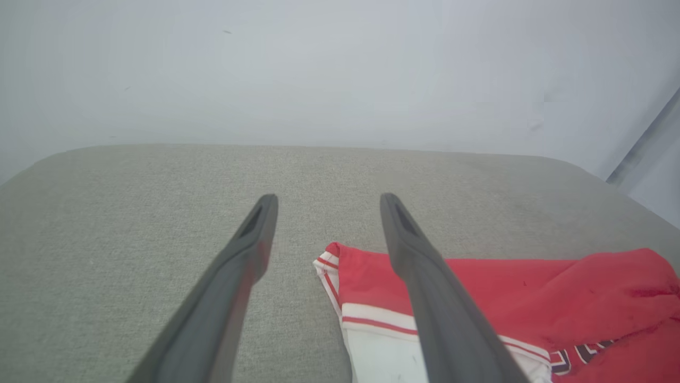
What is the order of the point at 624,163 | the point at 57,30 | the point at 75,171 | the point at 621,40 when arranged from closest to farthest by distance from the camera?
the point at 75,171, the point at 57,30, the point at 621,40, the point at 624,163

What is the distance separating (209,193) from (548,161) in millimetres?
680

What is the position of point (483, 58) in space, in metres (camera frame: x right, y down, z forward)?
(0.354, -0.302, 0.629)

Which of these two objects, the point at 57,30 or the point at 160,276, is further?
the point at 57,30

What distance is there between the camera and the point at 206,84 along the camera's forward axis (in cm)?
54.8

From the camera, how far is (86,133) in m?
0.556

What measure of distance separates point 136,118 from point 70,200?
0.336 metres

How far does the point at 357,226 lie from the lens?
1.010 feet

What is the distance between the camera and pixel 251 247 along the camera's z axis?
7.7cm

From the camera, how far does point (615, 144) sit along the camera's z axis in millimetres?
895

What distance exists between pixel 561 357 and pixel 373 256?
0.182 metres

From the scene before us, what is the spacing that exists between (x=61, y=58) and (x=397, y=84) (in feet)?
2.286

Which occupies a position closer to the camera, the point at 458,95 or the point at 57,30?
the point at 57,30

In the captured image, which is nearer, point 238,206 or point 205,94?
point 238,206

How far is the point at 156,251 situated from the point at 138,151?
0.249 meters

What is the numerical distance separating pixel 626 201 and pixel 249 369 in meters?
0.681

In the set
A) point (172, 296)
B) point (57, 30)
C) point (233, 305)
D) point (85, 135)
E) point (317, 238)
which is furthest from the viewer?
point (85, 135)

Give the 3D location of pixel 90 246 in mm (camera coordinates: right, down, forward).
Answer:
(-244, 64, 244)

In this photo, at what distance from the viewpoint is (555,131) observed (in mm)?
805

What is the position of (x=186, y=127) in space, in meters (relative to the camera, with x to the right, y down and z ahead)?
(-0.350, -0.124, 0.590)

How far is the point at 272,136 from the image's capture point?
2.103 feet

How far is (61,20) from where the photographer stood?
0.437 meters

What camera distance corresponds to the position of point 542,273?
0.281 m
